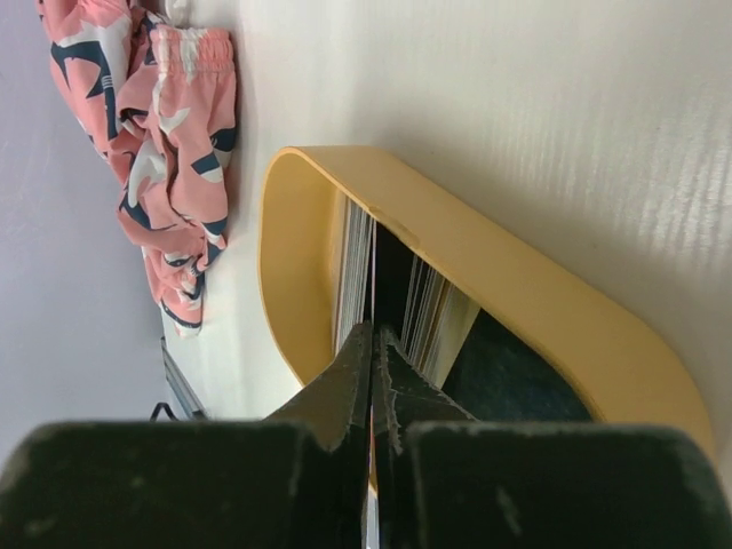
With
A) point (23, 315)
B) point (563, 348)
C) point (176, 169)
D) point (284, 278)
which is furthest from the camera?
point (23, 315)

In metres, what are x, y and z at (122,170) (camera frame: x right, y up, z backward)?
(-0.208, 0.089, -0.426)

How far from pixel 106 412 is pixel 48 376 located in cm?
10.9

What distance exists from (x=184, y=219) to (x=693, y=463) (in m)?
0.390

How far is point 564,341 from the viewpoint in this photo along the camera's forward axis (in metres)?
0.111

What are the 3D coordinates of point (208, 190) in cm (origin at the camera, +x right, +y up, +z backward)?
(-10.7, 5.7, -34.0)

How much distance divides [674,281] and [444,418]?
0.258ft

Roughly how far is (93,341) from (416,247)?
763 millimetres

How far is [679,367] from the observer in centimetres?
11.9

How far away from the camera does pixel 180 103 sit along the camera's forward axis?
1.021 feet

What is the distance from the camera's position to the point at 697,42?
10.7 cm

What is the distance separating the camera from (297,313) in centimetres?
24.0

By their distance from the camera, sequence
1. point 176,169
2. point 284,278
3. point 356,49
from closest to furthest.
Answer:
point 356,49 → point 284,278 → point 176,169

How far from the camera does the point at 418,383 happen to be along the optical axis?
0.314 ft

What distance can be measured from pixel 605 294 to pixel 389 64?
0.408 feet

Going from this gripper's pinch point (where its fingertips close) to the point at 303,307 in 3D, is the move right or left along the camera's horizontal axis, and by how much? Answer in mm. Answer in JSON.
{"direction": "left", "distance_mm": 32}

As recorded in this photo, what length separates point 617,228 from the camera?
0.426 ft

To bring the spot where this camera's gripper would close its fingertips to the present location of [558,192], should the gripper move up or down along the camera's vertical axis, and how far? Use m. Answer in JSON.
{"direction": "up", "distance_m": 0.041}

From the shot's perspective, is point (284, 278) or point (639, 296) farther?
point (284, 278)

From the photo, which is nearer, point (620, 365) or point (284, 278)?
point (620, 365)

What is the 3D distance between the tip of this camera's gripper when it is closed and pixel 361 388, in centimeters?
5.5

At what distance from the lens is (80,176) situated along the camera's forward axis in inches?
27.05

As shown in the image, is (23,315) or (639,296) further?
(23,315)

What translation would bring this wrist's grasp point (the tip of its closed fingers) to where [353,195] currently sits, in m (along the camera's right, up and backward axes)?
(-0.006, 0.042, -0.007)

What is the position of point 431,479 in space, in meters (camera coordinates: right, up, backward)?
(0.004, -0.013, -0.032)

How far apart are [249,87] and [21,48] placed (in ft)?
1.579

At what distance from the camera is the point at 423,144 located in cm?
19.0
